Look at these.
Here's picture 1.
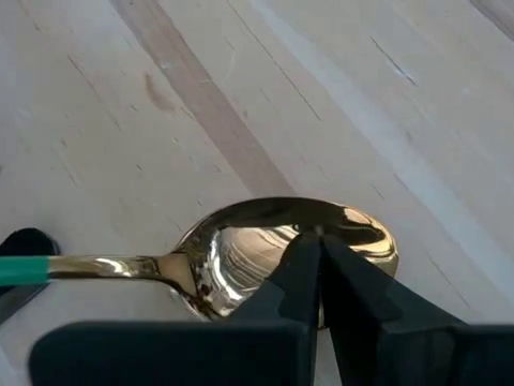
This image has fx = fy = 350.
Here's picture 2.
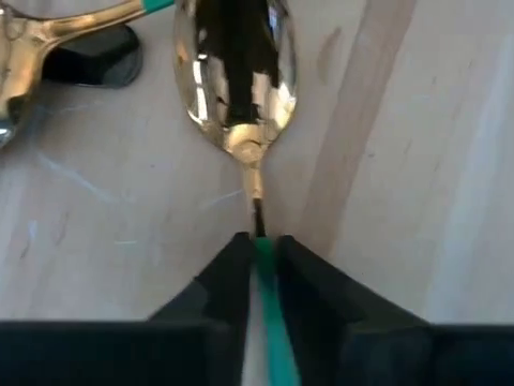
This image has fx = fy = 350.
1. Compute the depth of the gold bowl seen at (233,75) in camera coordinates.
The gold bowl seen at (233,75) sits about 9.0 centimeters away.
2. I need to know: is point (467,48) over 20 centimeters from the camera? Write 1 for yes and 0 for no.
0
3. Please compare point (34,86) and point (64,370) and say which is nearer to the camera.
Point (64,370), I think.
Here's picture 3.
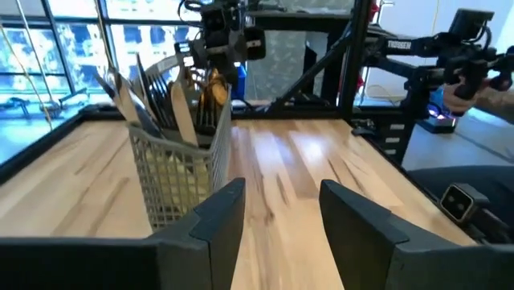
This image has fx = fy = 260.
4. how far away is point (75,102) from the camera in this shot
I'd estimate 289.2 centimeters.
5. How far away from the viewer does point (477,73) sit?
The depth is 52.9 centimeters.
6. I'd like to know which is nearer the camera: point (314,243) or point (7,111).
Point (314,243) is nearer the lens.
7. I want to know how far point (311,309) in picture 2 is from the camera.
Around 7.5 centimeters.
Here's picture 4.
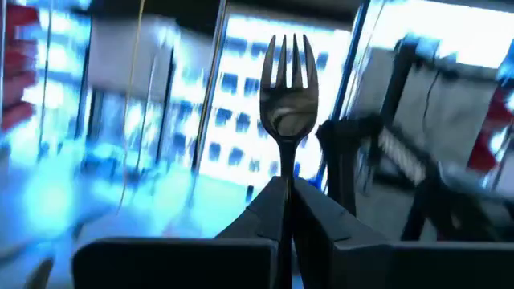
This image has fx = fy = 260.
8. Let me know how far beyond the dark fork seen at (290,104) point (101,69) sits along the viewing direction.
293.4 centimeters more distance.
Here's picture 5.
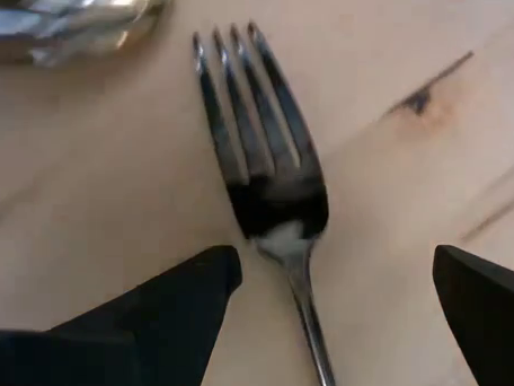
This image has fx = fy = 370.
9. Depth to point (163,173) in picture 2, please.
Point (163,173) in picture 2 sits about 9.6 centimeters away.
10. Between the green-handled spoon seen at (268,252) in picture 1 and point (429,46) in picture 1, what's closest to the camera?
It looks like the green-handled spoon seen at (268,252) in picture 1 is nearer.
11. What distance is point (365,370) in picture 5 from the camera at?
That's 9.9 centimeters.
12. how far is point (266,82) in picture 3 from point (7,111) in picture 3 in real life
approx 272.8 centimeters
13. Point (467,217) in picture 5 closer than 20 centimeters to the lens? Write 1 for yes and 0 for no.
1
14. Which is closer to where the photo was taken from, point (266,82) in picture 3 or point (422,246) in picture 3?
Point (422,246) in picture 3 is nearer the lens.
